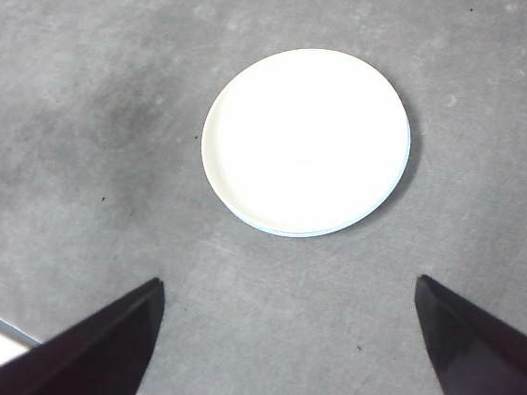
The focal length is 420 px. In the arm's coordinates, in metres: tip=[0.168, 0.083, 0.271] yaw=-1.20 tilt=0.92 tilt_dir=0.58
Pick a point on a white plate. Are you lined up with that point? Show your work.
White plate: at (307, 141)
Where the gripper would land if it went straight down: (374, 382)
Offset right in the picture: about -0.045 m
Offset up in the picture: about 0.229 m
Picture right, in the arm's axes = (cos(yaw), sin(yaw)) = (cos(-1.20), sin(-1.20)) = (0.362, -0.932)
Picture up, in the arm's axes = (-sin(yaw), cos(yaw)) = (0.932, 0.362)
Move = offset right * picture right + offset up * picture up = -0.045 * (0.362, -0.932) + 0.229 * (0.932, 0.362) = (0.197, 0.125) m
Target = tip + move = (0.168, 0.083) + (0.197, 0.125) = (0.365, 0.208) m
Distance to move = sqrt(0.197^2 + 0.125^2) = 0.233 m
Lined up (within 0.02 m)? 0.233 >= 0.02, so no
